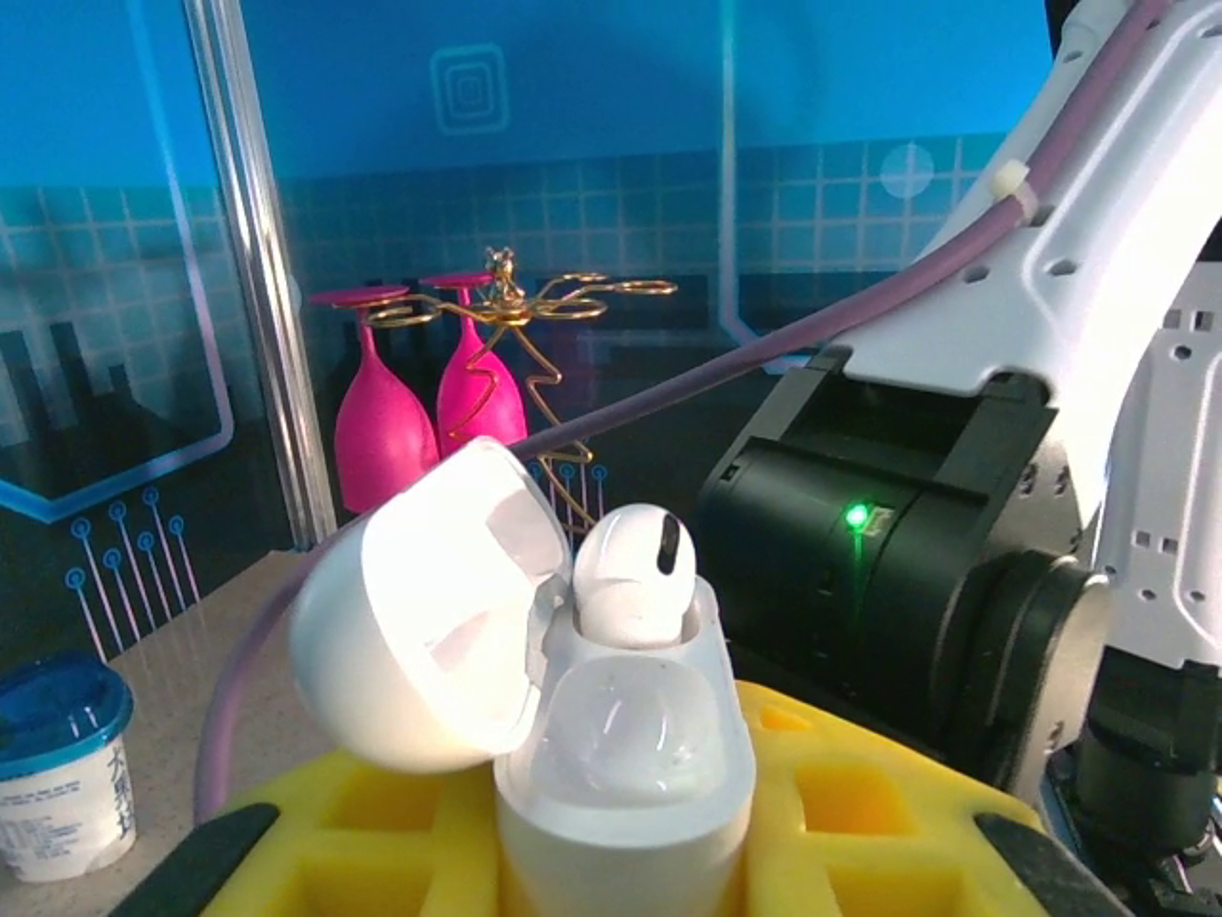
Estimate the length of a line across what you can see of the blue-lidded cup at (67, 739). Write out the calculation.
True size ≈ 12.8 cm
Endpoints: (67, 656), (67, 877)
Size in the image = 877 − 656 = 221 px
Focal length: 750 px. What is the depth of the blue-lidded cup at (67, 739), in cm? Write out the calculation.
Depth = focal length × true size ÷ size in the image = 750 × 12.8 ÷ 221 = 43.4 cm
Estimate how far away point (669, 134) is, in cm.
67.1
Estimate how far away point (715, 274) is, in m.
0.702
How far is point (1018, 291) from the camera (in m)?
0.169
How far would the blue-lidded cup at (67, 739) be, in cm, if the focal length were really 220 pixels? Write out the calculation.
Depth = focal length × true size ÷ size in the image = 220 × 12.8 ÷ 221 = 12.7 cm
